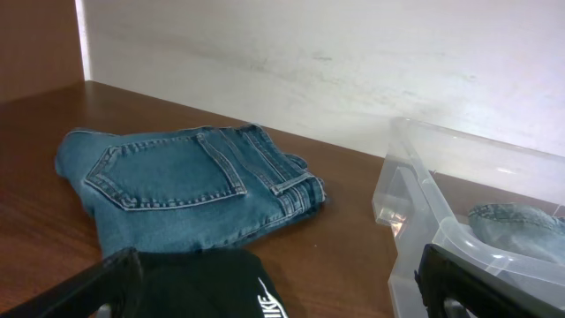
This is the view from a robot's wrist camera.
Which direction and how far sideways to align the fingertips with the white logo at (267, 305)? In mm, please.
left 13 millimetres
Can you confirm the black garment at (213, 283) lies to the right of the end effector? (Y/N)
N
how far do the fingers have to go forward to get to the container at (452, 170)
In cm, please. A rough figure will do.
31 centimetres
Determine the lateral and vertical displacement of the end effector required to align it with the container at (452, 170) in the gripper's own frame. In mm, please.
right 252 millimetres; down 130 millimetres
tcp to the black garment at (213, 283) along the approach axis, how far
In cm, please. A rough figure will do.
10 centimetres
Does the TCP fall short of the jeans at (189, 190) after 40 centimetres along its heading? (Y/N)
N
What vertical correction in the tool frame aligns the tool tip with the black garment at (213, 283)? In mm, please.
down 131 millimetres
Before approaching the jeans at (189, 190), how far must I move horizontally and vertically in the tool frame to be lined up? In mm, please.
left 102 millimetres; down 94 millimetres
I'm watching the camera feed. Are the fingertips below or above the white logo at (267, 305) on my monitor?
above
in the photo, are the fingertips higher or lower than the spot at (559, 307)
higher
